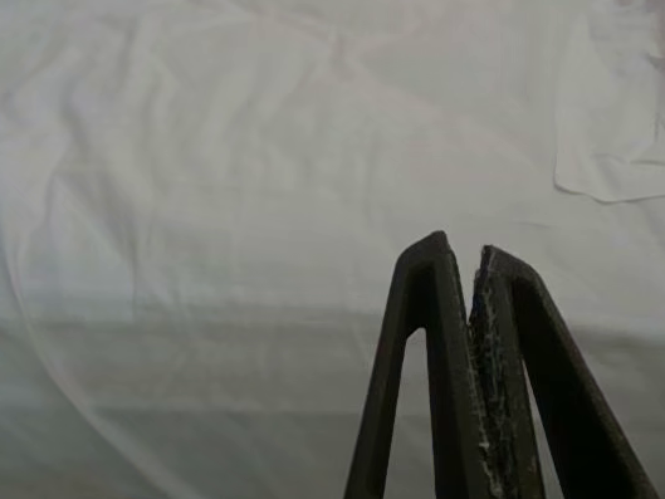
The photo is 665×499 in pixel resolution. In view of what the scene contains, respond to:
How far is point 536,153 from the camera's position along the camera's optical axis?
17.54 inches

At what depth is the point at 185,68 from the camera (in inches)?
21.68

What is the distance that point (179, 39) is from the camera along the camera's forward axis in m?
0.58

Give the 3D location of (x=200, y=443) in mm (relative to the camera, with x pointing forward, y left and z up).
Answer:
(441, 72, -106)

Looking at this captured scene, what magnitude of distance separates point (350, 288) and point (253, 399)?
0.08 m

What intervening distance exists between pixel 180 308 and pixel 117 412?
70 mm

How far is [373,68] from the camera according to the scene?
1.758 feet

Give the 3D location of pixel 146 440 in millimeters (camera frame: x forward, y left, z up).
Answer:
(443, 101, -104)

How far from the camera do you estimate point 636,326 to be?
0.38 meters

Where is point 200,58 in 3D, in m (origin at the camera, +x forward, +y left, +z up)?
(0.559, 0.087, 0.125)

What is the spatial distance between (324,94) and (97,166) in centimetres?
14.2

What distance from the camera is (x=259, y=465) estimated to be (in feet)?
1.45

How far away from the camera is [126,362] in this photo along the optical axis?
42.7cm

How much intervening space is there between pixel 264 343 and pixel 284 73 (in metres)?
0.20

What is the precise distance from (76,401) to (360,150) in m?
0.20

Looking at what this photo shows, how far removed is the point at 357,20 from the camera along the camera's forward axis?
1.945ft

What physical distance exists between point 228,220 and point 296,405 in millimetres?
104

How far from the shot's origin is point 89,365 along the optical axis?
429 millimetres
